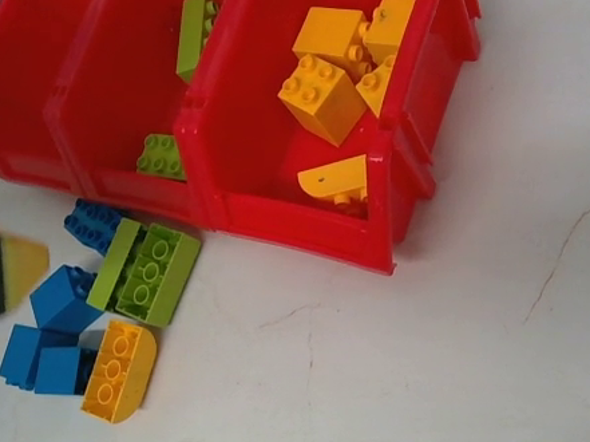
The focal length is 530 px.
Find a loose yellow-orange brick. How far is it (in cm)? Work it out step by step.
Location: (118, 370)
Opposite edges: (106, 420), (137, 324)
Apparent size = sqrt((137 - 106)**2 + (420 - 324)**2) = 101 px
Physical size ~ 6.5 cm
Distance from the camera = focal length * physical size / apparent size = 530 * 6.5 / 101 = 34.1 cm
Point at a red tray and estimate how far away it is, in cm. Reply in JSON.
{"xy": [297, 220], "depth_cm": 28.5}
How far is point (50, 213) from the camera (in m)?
0.442
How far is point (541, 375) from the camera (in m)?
0.257
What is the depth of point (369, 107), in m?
0.298
